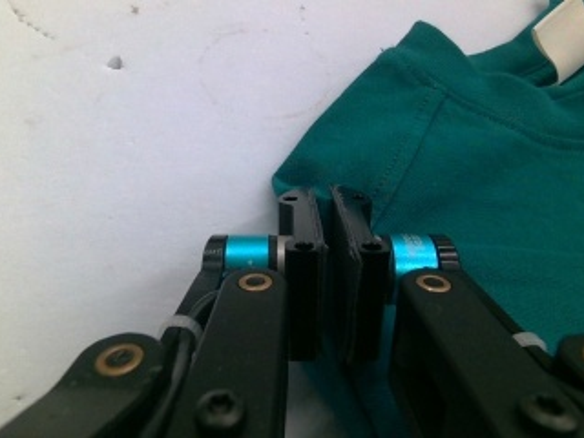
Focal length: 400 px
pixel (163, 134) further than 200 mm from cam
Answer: nope
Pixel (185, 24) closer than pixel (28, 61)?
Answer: nope
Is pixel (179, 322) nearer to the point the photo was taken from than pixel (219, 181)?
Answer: yep
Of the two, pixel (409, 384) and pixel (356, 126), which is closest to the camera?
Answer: pixel (409, 384)
